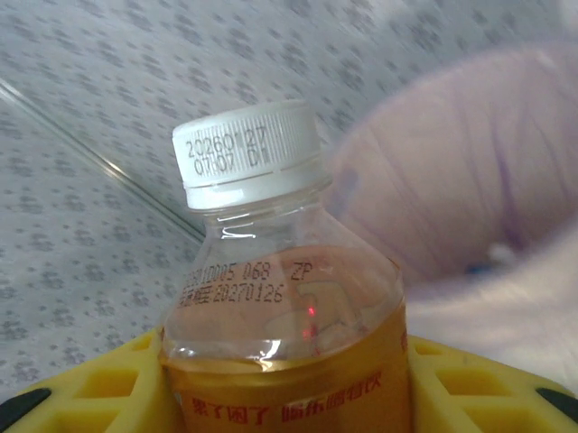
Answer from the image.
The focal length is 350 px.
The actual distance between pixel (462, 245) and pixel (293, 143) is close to 48.9 centimeters.
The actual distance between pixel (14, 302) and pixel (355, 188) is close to 74.0 centimeters.
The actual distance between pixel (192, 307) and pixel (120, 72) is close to 71.7 centimeters.
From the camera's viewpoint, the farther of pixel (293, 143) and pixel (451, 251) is pixel (451, 251).
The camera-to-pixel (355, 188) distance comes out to 41.3 centimeters.
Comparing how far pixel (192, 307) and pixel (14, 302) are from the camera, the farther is pixel (14, 302).
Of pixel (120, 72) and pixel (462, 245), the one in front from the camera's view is pixel (462, 245).
